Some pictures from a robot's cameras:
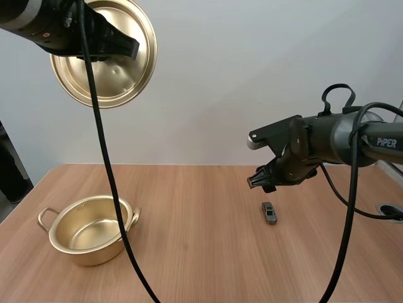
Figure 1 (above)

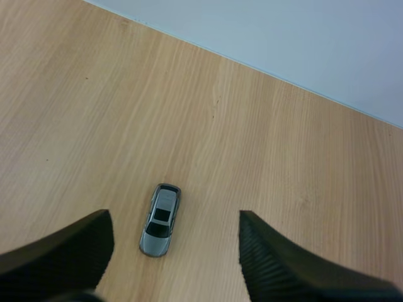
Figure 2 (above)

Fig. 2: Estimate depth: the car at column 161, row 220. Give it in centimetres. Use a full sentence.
Measured from the camera, the car at column 161, row 220 is 21.9 cm away.
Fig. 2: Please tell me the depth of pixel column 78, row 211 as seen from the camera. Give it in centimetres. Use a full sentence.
Looking through the camera, pixel column 78, row 211 is about 22.2 cm away.
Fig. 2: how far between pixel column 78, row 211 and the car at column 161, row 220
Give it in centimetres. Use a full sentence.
Measured in 3D, the distance from pixel column 78, row 211 to the car at column 161, row 220 is 7.7 cm.
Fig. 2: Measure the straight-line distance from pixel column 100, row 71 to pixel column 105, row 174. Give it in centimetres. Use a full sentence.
Measured point to point, pixel column 100, row 71 and pixel column 105, row 174 are 12.0 cm apart.
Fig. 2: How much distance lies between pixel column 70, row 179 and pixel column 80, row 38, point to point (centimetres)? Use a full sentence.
A string stretched from pixel column 70, row 179 to pixel column 80, row 38 would measure 16.9 cm.
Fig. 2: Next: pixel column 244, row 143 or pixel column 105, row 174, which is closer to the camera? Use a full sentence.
Of pixel column 244, row 143 and pixel column 105, row 174, the shallower in depth is pixel column 105, row 174.
